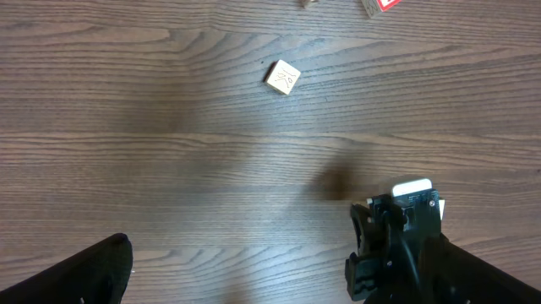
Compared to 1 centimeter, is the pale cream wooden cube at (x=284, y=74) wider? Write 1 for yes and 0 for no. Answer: 1
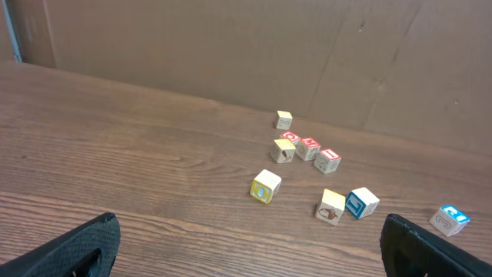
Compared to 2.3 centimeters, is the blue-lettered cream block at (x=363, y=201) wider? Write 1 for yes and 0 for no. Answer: 1
